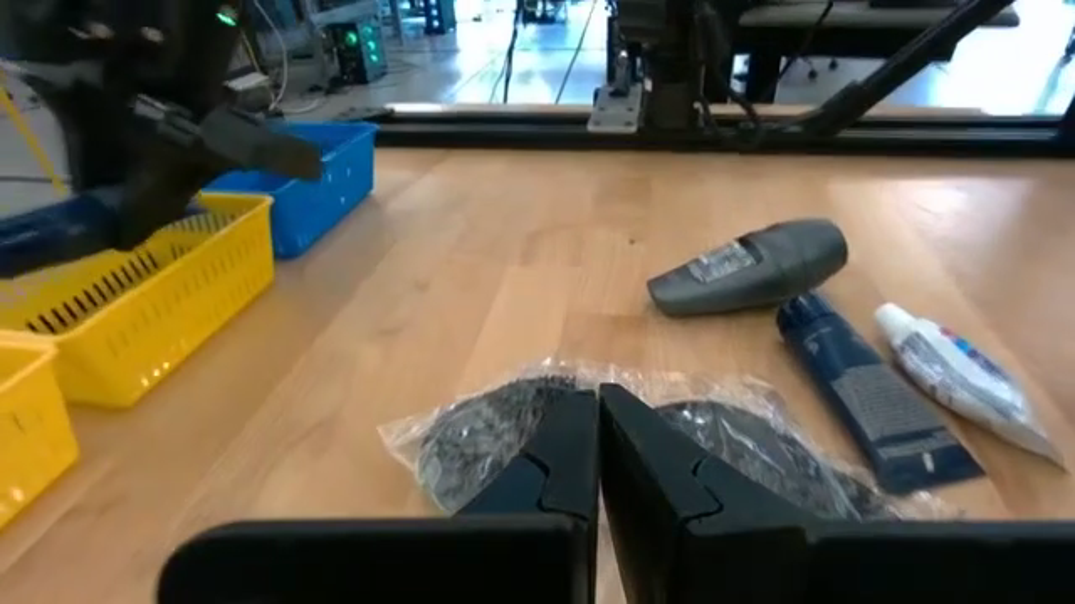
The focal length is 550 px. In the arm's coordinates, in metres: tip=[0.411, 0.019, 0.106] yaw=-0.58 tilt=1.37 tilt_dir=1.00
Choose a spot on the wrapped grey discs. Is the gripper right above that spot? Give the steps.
Wrapped grey discs: at (503, 426)
Going straight down, the gripper lands: below the picture
Offset right in the picture ≈ -0.031 m
Offset up in the picture ≈ 0.095 m
Picture right, in the arm's axes = (cos(yaw), sin(yaw)) = (cos(-0.58), sin(-0.58)) = (0.836, -0.548)
Picture up, in the arm's axes = (-sin(yaw), cos(yaw)) = (0.548, 0.836)
Move = offset right × picture right + offset up × picture up = -0.031 × (0.836, -0.548) + 0.095 × (0.548, 0.836) = (0.026, 0.096) m
Goal = tip + move = (0.411, 0.019) + (0.026, 0.096) = (0.437, 0.115) m
Length of the move = √(0.026² + 0.096²) = 0.099 m
Lined up (within 0.02 m)? 0.099 ≥ 0.02, so no
